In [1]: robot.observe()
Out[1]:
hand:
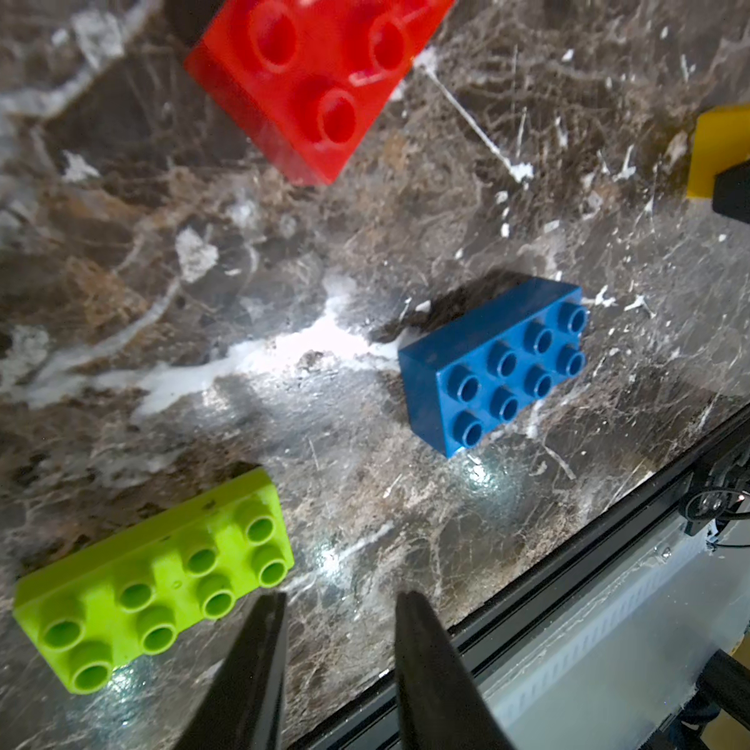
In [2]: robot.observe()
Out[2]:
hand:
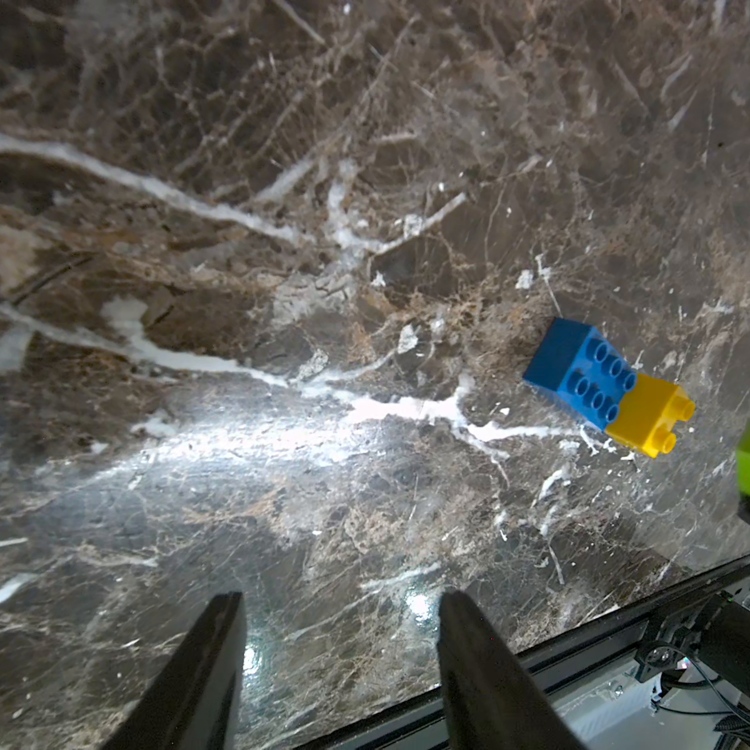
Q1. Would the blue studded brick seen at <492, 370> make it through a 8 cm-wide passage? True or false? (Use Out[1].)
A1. true

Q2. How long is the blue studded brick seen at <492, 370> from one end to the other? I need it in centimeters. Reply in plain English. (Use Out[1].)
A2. Lengthwise, the blue studded brick seen at <492, 370> comes in at around 7.1 cm.

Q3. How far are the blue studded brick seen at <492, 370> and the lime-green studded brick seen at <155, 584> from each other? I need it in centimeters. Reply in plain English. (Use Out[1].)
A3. Taking depth into account, the blue studded brick seen at <492, 370> and the lime-green studded brick seen at <155, 584> are 10.9 cm apart.

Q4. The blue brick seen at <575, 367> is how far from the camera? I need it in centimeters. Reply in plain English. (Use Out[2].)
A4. The blue brick seen at <575, 367> has a depth from the camera of 18.8 cm.

